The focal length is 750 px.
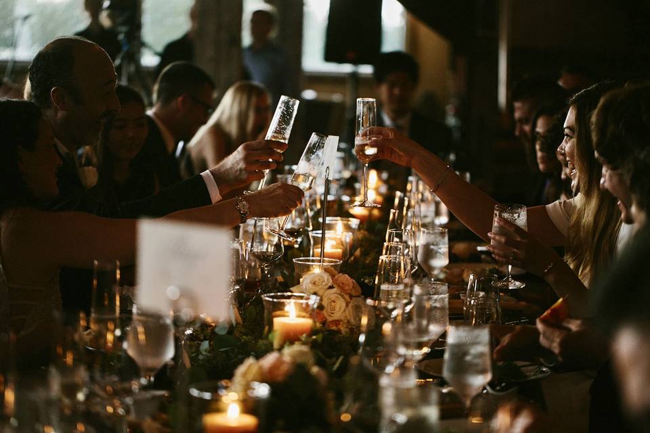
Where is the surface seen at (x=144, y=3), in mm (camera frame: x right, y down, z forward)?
(-1947, -2298, 8070)

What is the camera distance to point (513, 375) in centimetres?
157

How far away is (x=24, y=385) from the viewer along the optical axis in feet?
3.84

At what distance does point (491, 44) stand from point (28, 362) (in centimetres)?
814

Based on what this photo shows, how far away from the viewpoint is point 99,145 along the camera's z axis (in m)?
3.94

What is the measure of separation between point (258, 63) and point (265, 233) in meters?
6.14

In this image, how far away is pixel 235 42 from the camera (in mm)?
6566

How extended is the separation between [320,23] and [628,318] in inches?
464

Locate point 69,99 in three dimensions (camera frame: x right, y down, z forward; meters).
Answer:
(-0.89, -0.41, 2.60)

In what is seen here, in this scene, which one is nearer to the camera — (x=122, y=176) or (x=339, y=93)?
(x=122, y=176)

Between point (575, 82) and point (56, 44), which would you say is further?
point (575, 82)

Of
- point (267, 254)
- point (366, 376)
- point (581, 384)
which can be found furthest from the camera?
point (267, 254)

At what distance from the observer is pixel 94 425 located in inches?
48.2

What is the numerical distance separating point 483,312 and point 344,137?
5.00m

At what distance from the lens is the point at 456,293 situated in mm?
2406

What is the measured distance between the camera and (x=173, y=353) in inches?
58.9

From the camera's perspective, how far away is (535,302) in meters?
2.65

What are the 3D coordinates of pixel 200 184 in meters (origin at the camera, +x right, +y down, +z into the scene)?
(-0.44, -0.11, 2.63)

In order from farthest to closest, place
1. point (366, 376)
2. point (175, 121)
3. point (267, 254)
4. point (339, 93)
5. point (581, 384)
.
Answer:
1. point (339, 93)
2. point (175, 121)
3. point (267, 254)
4. point (581, 384)
5. point (366, 376)

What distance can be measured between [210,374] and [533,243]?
1.06 meters

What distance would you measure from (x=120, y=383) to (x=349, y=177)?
11.5ft

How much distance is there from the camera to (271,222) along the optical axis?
2367 millimetres

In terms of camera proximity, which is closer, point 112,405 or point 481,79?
point 112,405
